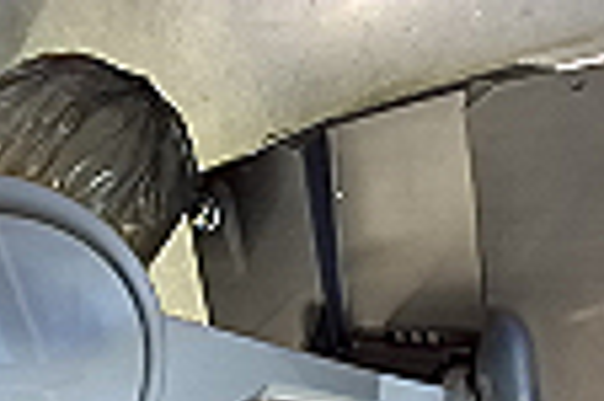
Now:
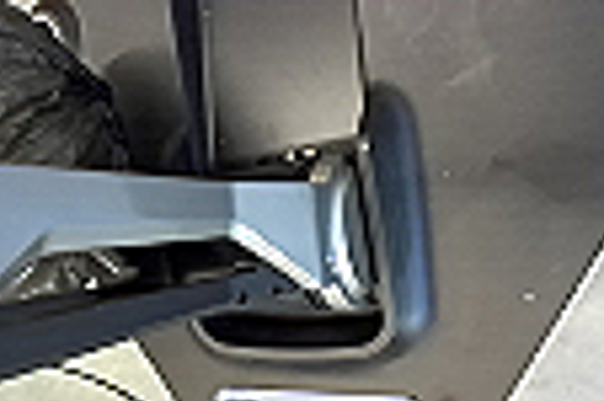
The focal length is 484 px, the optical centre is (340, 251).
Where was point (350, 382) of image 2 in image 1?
out of view
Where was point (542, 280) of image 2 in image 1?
out of view
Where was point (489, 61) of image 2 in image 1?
out of view
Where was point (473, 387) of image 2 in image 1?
out of view
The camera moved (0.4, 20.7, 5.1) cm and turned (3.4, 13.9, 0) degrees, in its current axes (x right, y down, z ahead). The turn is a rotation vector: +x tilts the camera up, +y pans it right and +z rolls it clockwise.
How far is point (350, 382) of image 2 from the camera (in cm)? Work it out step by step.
In image 1: out of view, so can't triangulate
Depth ~ 43.8 cm
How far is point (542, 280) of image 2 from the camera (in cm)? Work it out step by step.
In image 1: out of view, so can't triangulate
Depth ~ 36.3 cm
